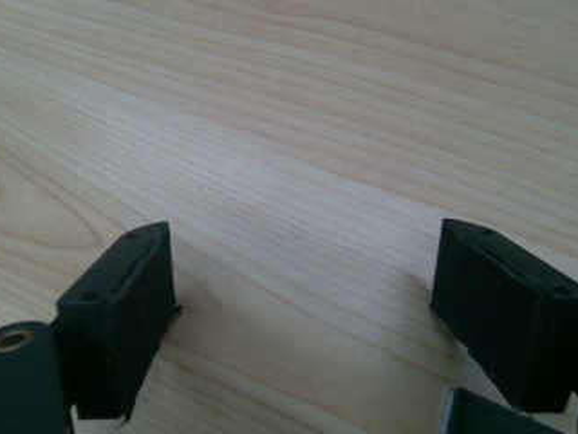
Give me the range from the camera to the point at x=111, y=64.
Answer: 15.0 cm.
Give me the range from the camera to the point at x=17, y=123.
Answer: 13.3 cm.
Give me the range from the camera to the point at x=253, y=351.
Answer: 9.8 cm.
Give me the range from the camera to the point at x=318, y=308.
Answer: 10.5 cm.
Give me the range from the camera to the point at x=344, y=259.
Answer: 11.2 cm.
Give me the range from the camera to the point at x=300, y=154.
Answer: 13.0 cm.
